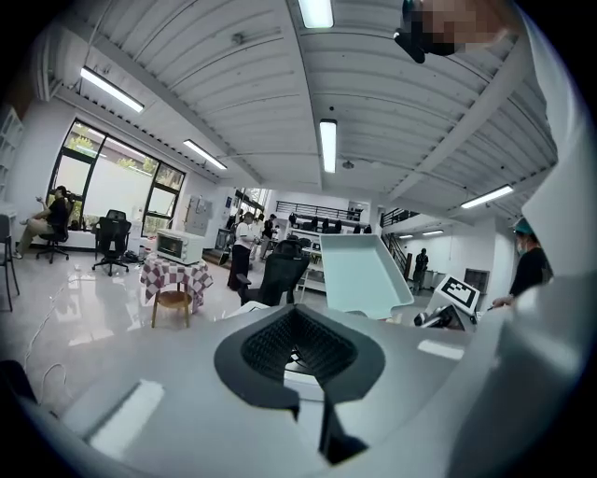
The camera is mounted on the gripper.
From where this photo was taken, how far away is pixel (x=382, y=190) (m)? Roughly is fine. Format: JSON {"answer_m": 3.3}
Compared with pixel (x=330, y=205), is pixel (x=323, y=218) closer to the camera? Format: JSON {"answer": true}
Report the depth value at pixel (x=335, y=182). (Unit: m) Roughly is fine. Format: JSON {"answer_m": 3.6}
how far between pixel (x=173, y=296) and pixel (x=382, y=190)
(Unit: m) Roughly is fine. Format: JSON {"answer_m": 4.7}
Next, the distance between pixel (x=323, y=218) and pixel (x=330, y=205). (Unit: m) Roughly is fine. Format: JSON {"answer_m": 1.5}
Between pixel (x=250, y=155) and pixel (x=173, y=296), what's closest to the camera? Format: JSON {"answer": "pixel (x=173, y=296)"}
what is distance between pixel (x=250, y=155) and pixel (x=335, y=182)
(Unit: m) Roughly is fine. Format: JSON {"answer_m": 2.3}
